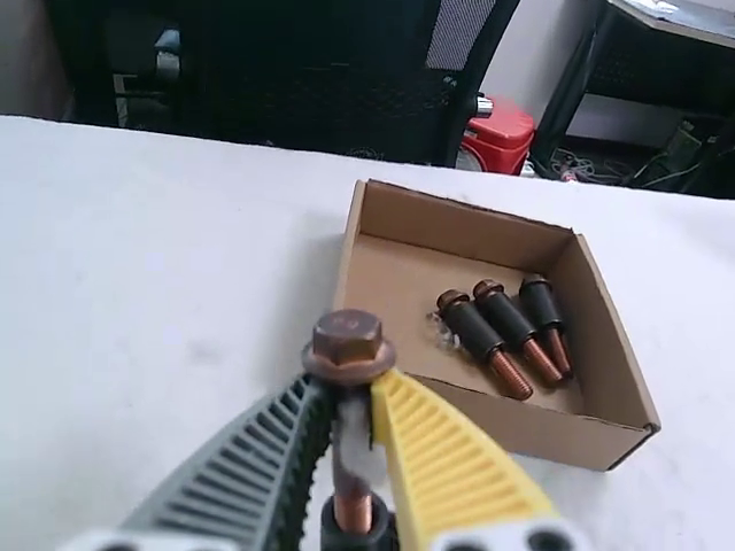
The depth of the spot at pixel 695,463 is 27.8 cm.
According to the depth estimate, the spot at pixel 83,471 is 20.4 cm from the camera.
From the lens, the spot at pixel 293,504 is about 9.0 cm away.
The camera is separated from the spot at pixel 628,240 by 44.7 cm.
